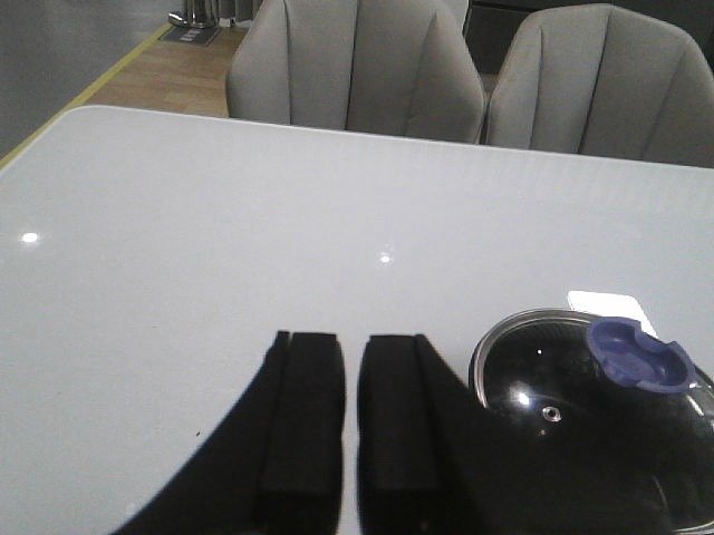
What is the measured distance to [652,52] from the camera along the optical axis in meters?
1.099

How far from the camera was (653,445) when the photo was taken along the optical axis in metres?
0.342

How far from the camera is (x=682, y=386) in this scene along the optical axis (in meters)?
0.309

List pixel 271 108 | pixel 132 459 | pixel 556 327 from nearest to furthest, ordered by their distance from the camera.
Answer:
pixel 132 459, pixel 556 327, pixel 271 108

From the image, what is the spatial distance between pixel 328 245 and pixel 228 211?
0.429 feet

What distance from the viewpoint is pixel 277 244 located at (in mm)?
607

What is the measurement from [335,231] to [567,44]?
0.745m

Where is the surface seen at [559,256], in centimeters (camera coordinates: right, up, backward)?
(23.8, -1.4, -65.1)

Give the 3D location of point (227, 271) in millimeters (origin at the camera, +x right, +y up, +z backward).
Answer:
(-133, -27, -561)

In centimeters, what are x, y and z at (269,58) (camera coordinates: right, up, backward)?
(-16.3, 34.4, -101.9)

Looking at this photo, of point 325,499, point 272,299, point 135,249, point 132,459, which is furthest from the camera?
point 135,249

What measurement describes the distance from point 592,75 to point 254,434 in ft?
4.005

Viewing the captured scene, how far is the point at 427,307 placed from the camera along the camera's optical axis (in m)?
0.550

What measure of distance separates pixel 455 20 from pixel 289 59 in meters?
0.333

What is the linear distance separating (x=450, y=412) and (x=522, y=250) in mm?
596

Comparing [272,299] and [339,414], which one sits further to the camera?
[272,299]

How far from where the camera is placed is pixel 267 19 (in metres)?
1.018

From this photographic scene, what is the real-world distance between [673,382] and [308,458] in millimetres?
304

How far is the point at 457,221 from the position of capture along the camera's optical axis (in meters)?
0.689

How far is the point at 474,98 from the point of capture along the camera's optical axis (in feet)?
3.387

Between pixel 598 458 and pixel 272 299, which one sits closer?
pixel 598 458

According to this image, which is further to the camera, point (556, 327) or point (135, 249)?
point (135, 249)

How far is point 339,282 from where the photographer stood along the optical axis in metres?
0.566
